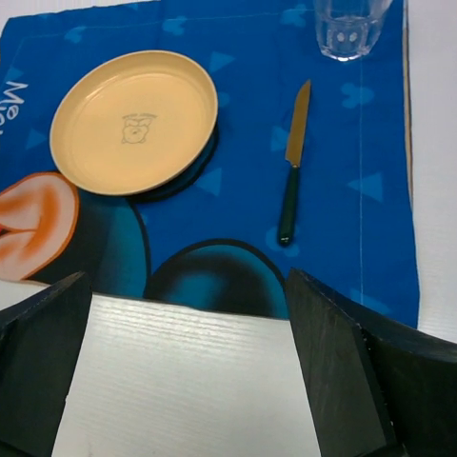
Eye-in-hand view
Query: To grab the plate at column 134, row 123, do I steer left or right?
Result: Confirmed: left.
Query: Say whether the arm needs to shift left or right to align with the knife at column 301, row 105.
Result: That's right.
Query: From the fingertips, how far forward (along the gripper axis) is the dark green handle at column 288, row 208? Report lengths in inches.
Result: 6 in along the approach axis.
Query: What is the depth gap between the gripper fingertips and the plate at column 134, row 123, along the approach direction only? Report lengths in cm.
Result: The plate at column 134, row 123 is 30 cm ahead.
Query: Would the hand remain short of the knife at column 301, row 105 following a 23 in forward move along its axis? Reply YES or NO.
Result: NO.
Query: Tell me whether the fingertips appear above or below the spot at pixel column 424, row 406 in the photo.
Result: In the photo, the fingertips are above the spot at pixel column 424, row 406.
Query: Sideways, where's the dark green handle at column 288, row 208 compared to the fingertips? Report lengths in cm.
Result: Probably 9 cm to the right.
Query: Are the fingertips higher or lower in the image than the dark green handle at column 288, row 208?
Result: In the image, the fingertips appear lower than the dark green handle at column 288, row 208.
